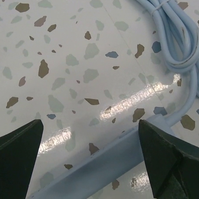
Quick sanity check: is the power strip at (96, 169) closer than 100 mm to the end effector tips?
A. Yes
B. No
A
